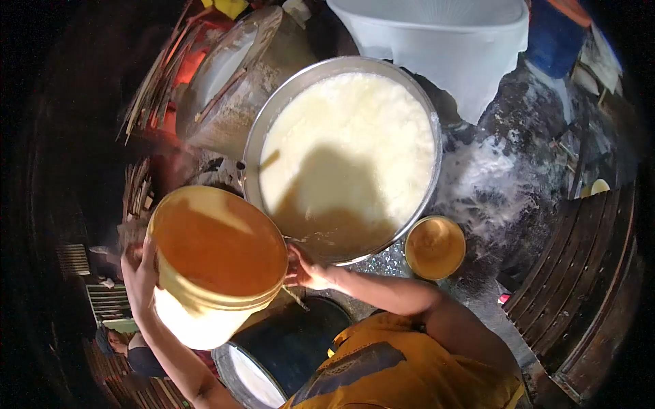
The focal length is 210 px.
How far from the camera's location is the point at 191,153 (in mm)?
2288

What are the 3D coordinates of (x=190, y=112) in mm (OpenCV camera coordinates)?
(-1244, -846, 1421)

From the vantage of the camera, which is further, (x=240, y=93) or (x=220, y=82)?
(x=220, y=82)

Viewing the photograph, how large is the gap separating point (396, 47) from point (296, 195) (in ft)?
2.264

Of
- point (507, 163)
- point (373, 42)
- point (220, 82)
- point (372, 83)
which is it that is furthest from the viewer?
point (220, 82)

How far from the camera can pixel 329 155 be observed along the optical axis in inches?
30.24

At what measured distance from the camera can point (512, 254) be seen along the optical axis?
1.044 meters

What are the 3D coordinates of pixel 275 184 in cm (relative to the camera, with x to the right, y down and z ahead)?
(-23.5, -10.2, 87.3)

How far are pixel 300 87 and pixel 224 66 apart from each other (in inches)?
50.64

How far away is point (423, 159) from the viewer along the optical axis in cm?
62.3

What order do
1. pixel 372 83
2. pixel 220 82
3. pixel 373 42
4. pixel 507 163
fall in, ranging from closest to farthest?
pixel 373 42, pixel 372 83, pixel 507 163, pixel 220 82

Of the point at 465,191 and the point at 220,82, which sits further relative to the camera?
the point at 220,82

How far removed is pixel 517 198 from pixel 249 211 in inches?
61.93

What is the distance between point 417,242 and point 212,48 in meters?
2.402

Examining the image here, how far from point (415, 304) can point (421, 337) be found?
96 millimetres

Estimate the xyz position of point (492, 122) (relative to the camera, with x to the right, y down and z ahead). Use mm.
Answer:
(1204, -638, 1113)

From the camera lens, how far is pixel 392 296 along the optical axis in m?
0.374

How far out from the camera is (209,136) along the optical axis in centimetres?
113.3

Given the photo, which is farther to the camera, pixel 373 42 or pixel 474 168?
pixel 474 168

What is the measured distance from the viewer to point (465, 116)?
0.851m

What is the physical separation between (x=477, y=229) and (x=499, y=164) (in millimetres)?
483

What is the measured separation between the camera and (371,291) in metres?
0.396

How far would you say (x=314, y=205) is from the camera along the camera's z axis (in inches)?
30.63
